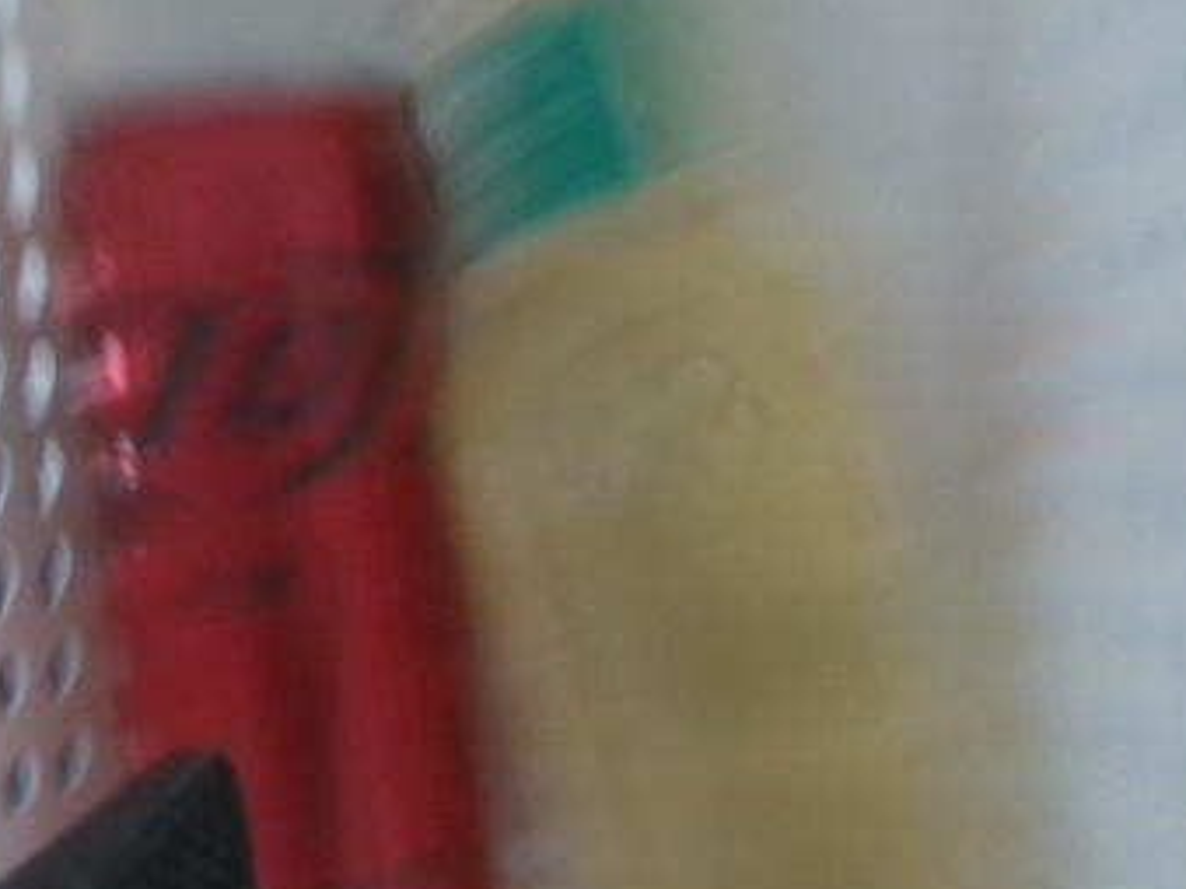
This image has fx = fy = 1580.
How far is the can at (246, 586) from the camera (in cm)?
23.0
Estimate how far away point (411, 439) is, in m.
0.235
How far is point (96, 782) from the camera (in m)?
0.269
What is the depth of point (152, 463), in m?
0.228
